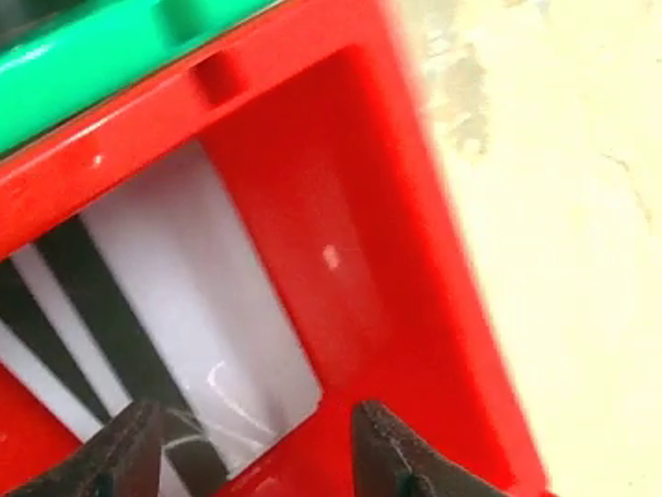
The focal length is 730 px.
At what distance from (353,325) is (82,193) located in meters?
0.092

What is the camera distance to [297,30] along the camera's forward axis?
0.375 feet

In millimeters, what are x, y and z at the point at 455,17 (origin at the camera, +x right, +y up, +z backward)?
(38, 71, -241)

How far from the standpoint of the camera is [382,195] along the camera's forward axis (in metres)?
0.138

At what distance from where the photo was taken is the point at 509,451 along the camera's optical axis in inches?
6.19

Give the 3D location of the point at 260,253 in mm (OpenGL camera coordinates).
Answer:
(-19, -1, -195)

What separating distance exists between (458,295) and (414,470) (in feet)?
0.162

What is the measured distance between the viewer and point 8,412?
16.5cm

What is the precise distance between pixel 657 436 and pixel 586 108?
157mm

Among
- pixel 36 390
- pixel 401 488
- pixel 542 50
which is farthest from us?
pixel 542 50

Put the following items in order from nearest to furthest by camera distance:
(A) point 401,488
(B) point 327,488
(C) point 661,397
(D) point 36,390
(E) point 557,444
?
1. (A) point 401,488
2. (D) point 36,390
3. (B) point 327,488
4. (E) point 557,444
5. (C) point 661,397

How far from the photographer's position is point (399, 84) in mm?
127

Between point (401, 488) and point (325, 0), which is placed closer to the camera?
point (401, 488)

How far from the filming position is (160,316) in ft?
0.588

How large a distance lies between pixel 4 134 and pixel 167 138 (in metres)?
0.022

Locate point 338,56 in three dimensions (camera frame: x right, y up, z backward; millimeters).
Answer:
(1, 31, -125)

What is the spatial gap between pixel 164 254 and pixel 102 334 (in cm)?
2.5

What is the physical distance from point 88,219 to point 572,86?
0.187 metres

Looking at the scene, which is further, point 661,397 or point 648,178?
point 661,397

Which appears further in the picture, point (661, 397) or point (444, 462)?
point (661, 397)

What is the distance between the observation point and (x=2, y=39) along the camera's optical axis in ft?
0.510

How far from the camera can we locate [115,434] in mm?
115

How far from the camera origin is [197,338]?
7.32 inches
